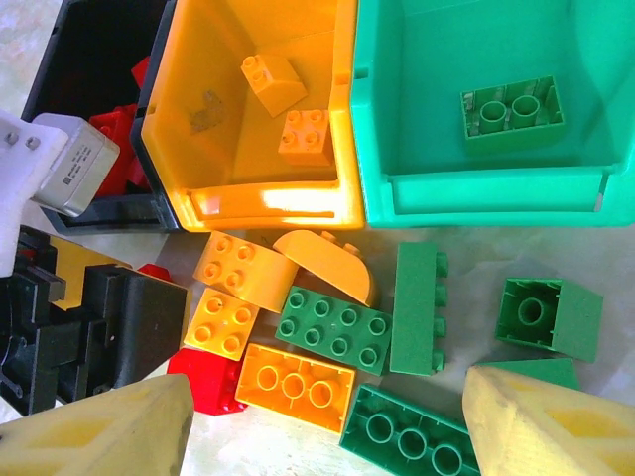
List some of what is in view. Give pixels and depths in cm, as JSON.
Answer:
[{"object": "loose green legos", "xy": [332, 332], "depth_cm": 20.7}, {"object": "green bin", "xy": [476, 188], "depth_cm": 18.2}]

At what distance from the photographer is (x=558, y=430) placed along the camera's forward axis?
0.062m

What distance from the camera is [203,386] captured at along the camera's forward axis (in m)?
0.215

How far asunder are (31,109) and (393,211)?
10.36 inches

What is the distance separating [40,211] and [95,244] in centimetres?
9.0

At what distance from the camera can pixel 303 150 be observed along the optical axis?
9.66 inches

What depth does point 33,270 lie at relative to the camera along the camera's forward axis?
16.7 centimetres

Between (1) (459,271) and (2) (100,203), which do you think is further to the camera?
(2) (100,203)

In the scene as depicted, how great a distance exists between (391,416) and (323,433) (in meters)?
0.048

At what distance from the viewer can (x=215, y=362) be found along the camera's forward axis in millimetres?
216

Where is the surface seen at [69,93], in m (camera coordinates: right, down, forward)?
(-0.192, -0.111, 0.293)

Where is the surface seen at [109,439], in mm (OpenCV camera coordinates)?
(-34, 33, 62)

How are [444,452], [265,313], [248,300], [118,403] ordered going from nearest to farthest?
[118,403] < [444,452] < [248,300] < [265,313]

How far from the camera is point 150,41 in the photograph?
1.057 ft

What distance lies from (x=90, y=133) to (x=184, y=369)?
0.134 m

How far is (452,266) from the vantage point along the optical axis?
216 millimetres

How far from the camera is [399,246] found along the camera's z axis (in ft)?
0.648

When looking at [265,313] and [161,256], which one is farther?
[161,256]
